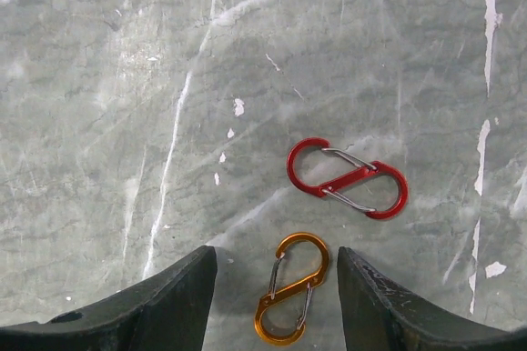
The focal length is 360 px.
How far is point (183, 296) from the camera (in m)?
0.108
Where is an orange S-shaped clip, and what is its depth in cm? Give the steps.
Position in the image: (306, 284)
Edges: (273, 343), (310, 234)
Apparent span = sqrt((310 - 273)^2 + (343 - 234)^2) = 115 px
Actual span: about 5.2 cm
Distance from the camera = focal length * actual span / apparent span = 360 * 5.2 / 115 = 16.3 cm
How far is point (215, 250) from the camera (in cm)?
15.0
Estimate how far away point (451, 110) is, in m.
0.144
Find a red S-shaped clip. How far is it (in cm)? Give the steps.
Position in the image: (365, 170)
Edges: (288, 154), (405, 202)
Apparent span = sqrt((405 - 288)^2 + (202 - 154)^2) = 126 px
Actual span: about 5.1 cm
Distance from the camera = focal length * actual span / apparent span = 360 * 5.1 / 126 = 14.6 cm
